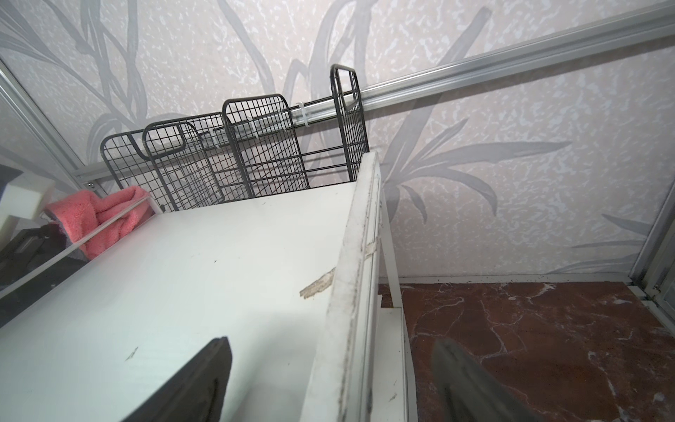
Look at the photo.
Would you say the point at (595,367) sits under 20 cm away from the camera? no
what is distance of the point at (246,314) to the camera
Tell me briefly. The point at (246,314) sits about 12.8 cm away.
Which of the point at (79,204) and the point at (369,275) is at the greater distance from the camera? Tell me briefly. The point at (79,204) sits farther back.
Estimate how far the point at (134,320) lies from the point at (109,73) in the physical scene. Tell me briefly. ~57.6 cm
I want to know how far the point at (134,320) is from the camera. Tell me briefly. Somewhere near 14.8 cm.
If I'm looking through this camera, how far away is the point at (109,73)? Tell me briefly. It's about 48.5 cm away.
I want to know how far the point at (341,330) is from the camera. Tell me briefly. It's 8.3 cm away.
how far between the point at (246,314) and the point at (79,204)
Tell me briefly. Straight line: 23.7 cm.
